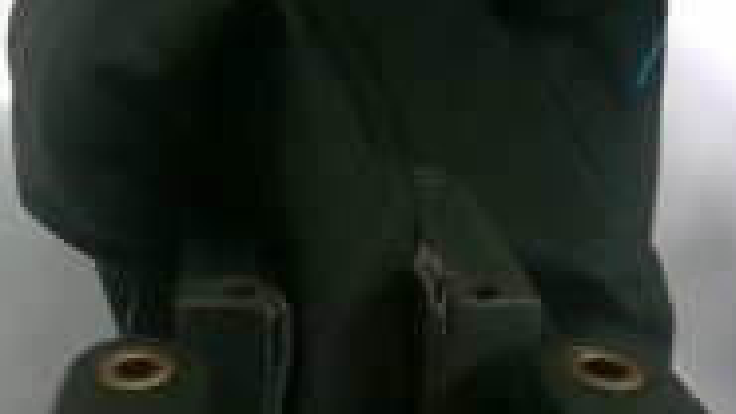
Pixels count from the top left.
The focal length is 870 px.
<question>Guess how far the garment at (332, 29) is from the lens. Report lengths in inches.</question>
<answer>Roughly 3.7 inches.</answer>
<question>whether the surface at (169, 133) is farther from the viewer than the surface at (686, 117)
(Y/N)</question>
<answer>N.</answer>
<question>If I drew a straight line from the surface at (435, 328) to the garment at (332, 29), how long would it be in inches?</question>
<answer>Roughly 1.4 inches.</answer>
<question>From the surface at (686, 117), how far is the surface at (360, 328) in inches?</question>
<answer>Roughly 13.3 inches.</answer>
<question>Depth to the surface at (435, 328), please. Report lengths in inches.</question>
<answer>Roughly 3.2 inches.</answer>
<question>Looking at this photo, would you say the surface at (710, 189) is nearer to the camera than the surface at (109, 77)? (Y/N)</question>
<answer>N.</answer>
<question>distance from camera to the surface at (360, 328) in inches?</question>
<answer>Roughly 3.4 inches.</answer>
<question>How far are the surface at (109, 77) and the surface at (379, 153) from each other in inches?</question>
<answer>Roughly 1.2 inches.</answer>
